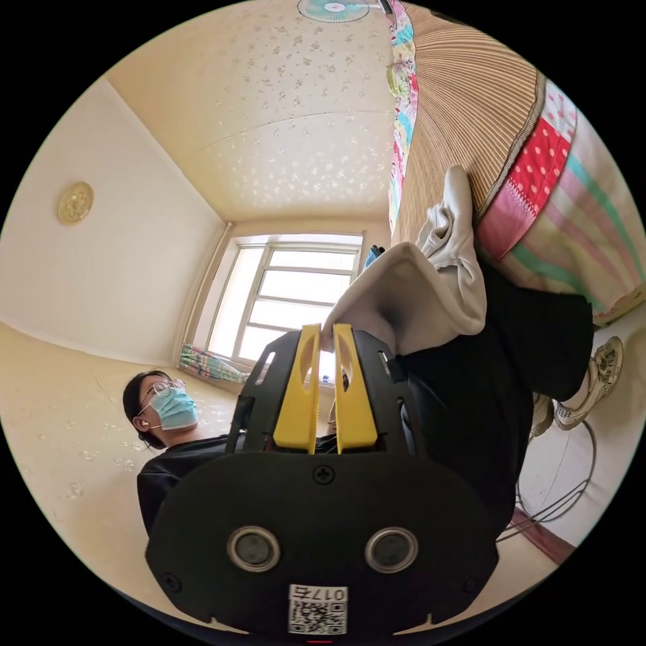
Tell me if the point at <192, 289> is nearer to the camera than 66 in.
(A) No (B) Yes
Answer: A
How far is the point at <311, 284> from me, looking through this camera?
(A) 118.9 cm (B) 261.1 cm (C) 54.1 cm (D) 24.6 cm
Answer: B
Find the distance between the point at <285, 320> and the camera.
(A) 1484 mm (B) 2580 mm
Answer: B
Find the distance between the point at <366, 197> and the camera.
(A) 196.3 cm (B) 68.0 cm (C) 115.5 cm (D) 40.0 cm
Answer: A
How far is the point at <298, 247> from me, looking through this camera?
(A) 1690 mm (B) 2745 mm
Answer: B
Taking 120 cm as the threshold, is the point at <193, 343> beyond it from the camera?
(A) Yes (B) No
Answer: A
